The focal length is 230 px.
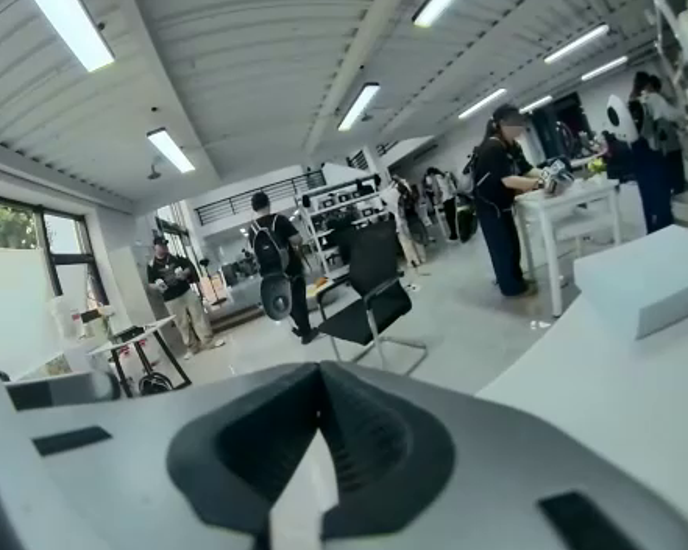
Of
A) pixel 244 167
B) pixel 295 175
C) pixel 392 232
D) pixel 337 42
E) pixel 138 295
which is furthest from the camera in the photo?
pixel 295 175

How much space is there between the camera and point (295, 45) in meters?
1.647

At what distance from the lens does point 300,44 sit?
5.404 feet

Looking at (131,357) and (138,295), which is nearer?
(131,357)

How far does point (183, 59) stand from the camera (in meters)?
1.246

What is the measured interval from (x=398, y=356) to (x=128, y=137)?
358.6 cm

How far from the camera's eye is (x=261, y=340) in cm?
289.2

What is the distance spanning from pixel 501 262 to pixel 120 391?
3839 millimetres

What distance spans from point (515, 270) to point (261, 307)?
12.233ft

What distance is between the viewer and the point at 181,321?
2.959 metres

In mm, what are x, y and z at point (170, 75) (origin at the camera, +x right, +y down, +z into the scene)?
(-1538, -1766, 1336)

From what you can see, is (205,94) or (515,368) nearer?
(515,368)

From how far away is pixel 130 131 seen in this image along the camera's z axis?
5.637 ft

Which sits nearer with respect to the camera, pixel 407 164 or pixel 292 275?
pixel 292 275

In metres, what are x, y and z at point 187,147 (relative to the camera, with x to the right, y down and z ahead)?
(-2.110, -1.705, 2.504)

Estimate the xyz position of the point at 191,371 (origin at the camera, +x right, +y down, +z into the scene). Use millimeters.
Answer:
(-1816, 1225, 2465)

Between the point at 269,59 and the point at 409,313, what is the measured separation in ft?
9.653

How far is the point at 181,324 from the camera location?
9.714ft

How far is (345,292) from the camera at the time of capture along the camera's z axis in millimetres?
3785

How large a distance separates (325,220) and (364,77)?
255.7 centimetres

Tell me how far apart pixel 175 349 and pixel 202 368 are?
1.105 m

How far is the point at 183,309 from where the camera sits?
2.960 meters

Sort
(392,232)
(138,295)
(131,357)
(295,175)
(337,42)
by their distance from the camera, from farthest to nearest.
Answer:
(295,175) → (138,295) → (131,357) → (337,42) → (392,232)
